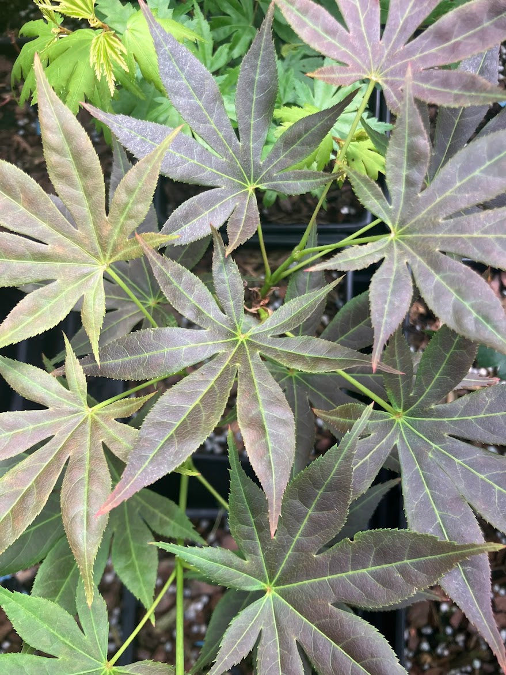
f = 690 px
A straight line from pixel (x=74, y=143) to the leaf stem at (x=313, y=219) would be 0.073m long.
Weighing pixel (x=7, y=217) against the leaf stem at (x=313, y=219) for camera distance, the nearer is pixel (x=7, y=217).
The distance from the camera to pixel (x=315, y=127) is 0.193m.
From the viewpoint of this photo, pixel (x=74, y=143) is 0.175m away.
From where the picture was taken, pixel (x=76, y=461) is about 0.178m away.
A string stretched from pixel (x=76, y=461) to pixel (x=315, y=127) would measure 0.111m.
